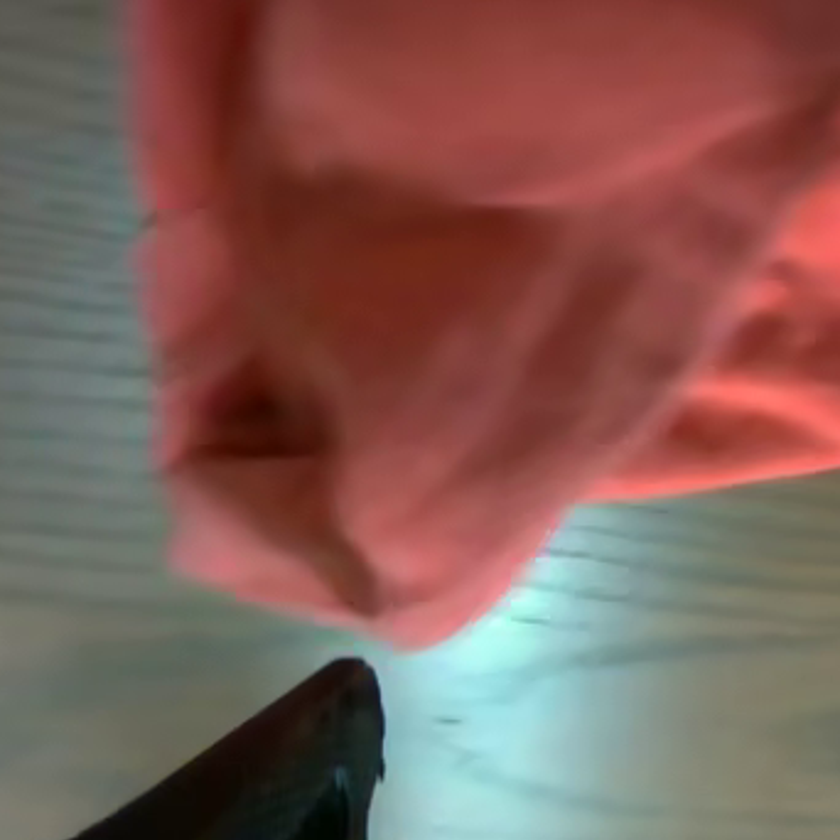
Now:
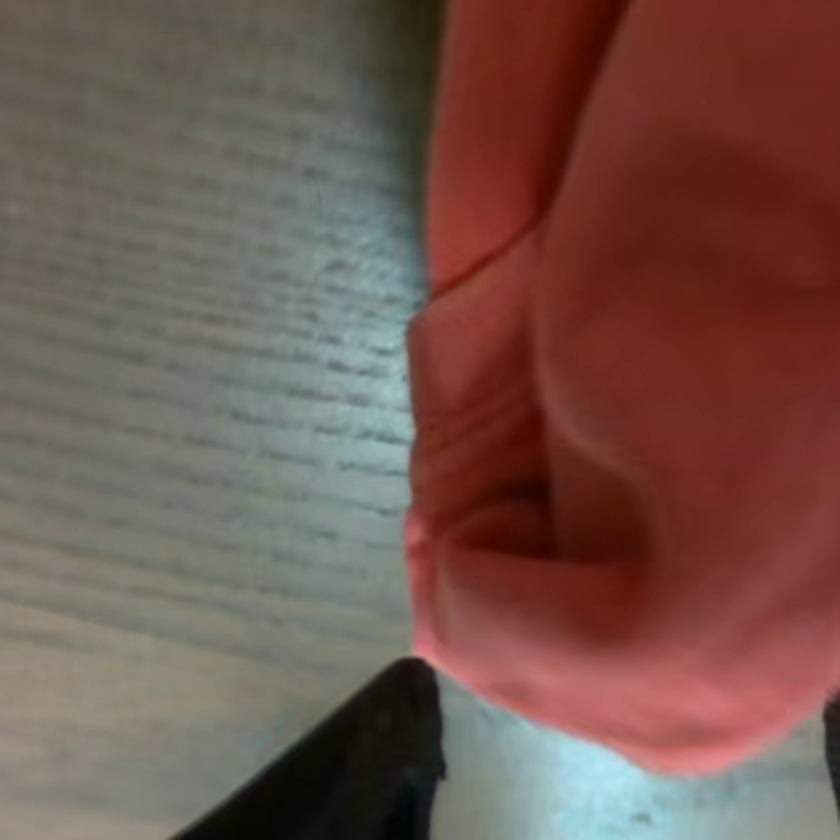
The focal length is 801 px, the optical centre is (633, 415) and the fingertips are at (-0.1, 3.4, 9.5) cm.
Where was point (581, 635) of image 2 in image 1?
[302, 517]
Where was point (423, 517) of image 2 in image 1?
[170, 436]
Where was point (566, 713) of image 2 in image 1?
[301, 593]
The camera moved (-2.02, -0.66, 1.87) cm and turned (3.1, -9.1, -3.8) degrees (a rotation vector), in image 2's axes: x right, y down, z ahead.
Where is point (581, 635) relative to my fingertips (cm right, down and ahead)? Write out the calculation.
Same point in image 1: (302, 517)
Lens distortion: small
With the camera's turn undone = (302, 517) rotated by (-3.1, 9.1, 3.8) degrees = (434, 538)
Parallax in x = 434 − 581 = -147 px
Pixels from centre = 434 − 633 = -199 px
Depth = (focal length × move right − pixels from centre × move ahead) ÷ parallax = (801 × (-2.02) − (-199) × 1.87) ÷ (-147) = (-1618.02 − (-372.13)) ÷ (-147) = -1245.89 ÷ (-147) = 8.5 cm
Right of the camera = (x − centre x) × depth ÷ focal length = (581 − 633) × 8.5 ÷ 801 = -0.6 cm
Down from the camera = (y − centre y) × depth ÷ focal length = (635 − 415) × 8.5 ÷ 801 = 2.3 cm
Offset = (right, down, depth) − fingertips = (-0.6, 2.3, 8.5) − (-0.1, 3.4, 9.5) = (-0.5, -1.1, -1.0) cm
Would the fingertips close on that exact spot? maybe
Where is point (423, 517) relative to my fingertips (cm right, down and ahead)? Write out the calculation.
Same point in image 1: (170, 436)
Lens distortion: small
With the camera's turn undone = (170, 436) rotated by (-3.1, 9.1, 3.8) degrees = (324, 452)
Parallax in x = 324 − 423 = -99 px
Pixels from centre = 324 − 633 = -309 px
Depth = (focal length × move right − pixels from centre × move ahead) ÷ parallax = (801 × (-2.02) − (-309) × 1.87) ÷ (-99) = (-1618.02 − (-577.83)) ÷ (-99) = -1040.19 ÷ (-99) = 10.5 cm
Right of the camera = (x − centre x) × depth ÷ focal length = (423 − 633) × 10.5 ÷ 801 = -2.8 cm
Down from the camera = (y − centre y) × depth ÷ focal length = (517 − 415) × 10.5 ÷ 801 = 1.3 cm
Offset = (right, down, depth) − fingertips = (-2.8, 1.3, 10.5) − (-0.1, 3.4, 9.5) = (-2.7, -2.1, 1.0) cm
Would the fingertips close on that exact spot? no
